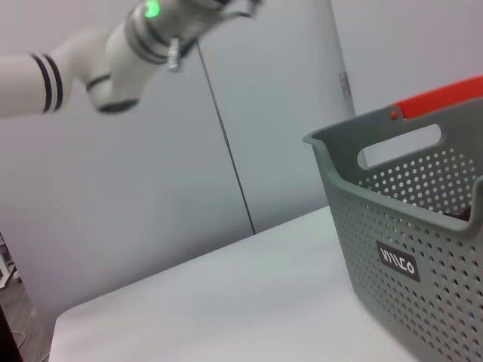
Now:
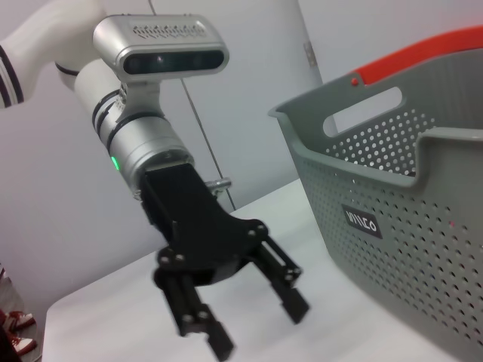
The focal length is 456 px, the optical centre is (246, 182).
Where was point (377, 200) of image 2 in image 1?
[419, 241]
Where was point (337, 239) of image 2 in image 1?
[366, 276]
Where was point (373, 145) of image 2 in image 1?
[408, 181]
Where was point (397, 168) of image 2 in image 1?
[430, 207]
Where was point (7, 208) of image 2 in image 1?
[30, 211]
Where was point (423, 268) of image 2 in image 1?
[463, 319]
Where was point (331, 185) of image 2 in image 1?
[366, 220]
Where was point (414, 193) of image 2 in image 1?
[464, 238]
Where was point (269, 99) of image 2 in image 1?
[299, 125]
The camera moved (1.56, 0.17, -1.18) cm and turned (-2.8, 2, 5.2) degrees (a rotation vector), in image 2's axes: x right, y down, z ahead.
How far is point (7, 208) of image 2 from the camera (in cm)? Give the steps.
Same point in image 1: (30, 211)
Lens distortion: small
Without the rotation = (30, 211) rotated by (2.8, -2, -5.2) degrees = (13, 209)
Shift in x = 13 - 7 = 6 px, too small to triangulate
Estimated depth: about 80.3 cm
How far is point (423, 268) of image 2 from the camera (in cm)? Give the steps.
Same point in image 1: (463, 319)
Lens distortion: small
Without the rotation = (463, 319) rotated by (2.8, -2, -5.2) degrees = (451, 274)
Shift in x = 451 - 423 = 28 px
Pixels from centre = 451 - 246 = 205 px
Depth = (focal length * move right - pixels from centre * move ahead) / shift = (456 * 1.56 - 205 * (-1.18)) / 28 = (711.36 - (-241.9)) / 28 = 953.26 / 28 = 34.0 cm
